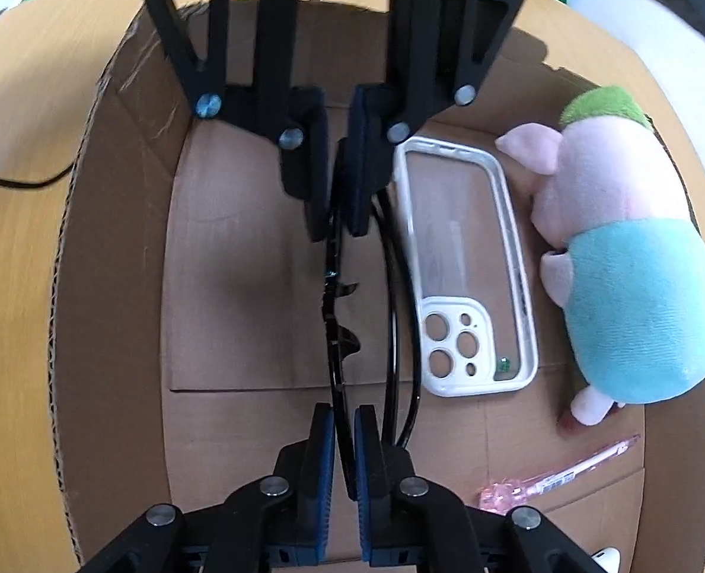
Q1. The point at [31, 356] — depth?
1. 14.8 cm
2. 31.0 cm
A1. 1

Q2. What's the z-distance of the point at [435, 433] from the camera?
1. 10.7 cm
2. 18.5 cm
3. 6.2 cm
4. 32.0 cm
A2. 2

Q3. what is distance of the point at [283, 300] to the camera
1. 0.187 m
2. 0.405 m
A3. 1

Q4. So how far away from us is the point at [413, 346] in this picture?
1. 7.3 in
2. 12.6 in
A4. 1

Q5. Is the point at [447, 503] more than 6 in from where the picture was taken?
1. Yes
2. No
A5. 2

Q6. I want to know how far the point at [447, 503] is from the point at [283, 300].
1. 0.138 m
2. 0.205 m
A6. 1

